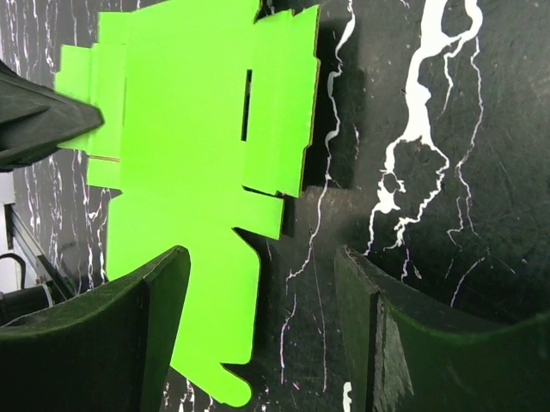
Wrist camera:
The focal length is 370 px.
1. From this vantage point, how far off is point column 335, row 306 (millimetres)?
roughly 166 mm
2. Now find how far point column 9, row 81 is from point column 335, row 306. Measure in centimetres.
roughly 26.1 cm
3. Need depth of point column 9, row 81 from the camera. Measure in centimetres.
roughly 25.4 cm
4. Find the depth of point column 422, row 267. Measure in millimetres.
roughly 135 mm
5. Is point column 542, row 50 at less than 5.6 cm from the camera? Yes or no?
no
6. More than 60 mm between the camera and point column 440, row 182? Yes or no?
yes
